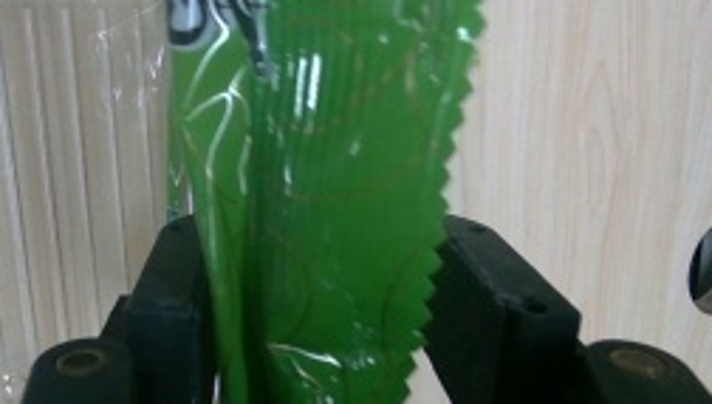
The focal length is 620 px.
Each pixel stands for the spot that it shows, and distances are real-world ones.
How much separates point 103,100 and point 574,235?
19.6 centimetres

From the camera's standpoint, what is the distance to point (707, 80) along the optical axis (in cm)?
28.9

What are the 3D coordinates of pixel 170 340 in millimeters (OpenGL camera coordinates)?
(-22, -16, -70)

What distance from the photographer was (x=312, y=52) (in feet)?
0.210

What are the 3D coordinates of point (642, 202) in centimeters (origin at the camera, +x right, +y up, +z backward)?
(12.2, 0.0, -28.5)

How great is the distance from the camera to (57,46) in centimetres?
17.4

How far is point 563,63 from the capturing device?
0.255 m

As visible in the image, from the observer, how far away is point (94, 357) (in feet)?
0.218

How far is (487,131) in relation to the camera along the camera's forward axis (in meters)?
0.245

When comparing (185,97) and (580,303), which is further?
(580,303)

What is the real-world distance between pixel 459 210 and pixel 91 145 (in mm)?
138

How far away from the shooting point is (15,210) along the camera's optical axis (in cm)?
17.6

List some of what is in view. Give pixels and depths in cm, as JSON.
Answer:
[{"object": "snack packet", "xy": [312, 168], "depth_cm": 6.6}]

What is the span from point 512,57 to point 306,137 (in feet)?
0.640

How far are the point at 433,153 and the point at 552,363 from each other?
0.031 metres

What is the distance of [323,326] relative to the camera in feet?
0.229

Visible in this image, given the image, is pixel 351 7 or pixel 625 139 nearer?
pixel 351 7

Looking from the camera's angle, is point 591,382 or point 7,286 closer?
point 591,382
